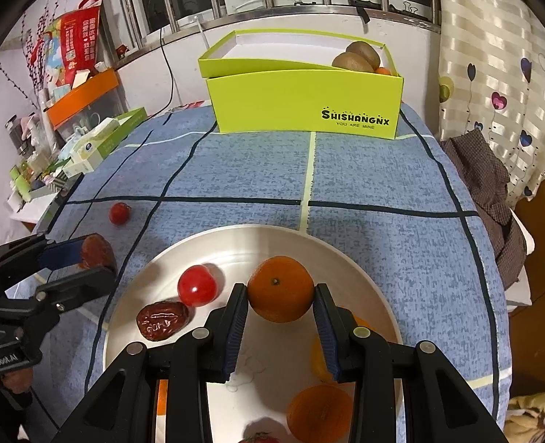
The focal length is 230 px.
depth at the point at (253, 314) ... 140mm.
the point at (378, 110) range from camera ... 246mm.
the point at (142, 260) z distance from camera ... 189mm.
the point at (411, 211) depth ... 182mm.
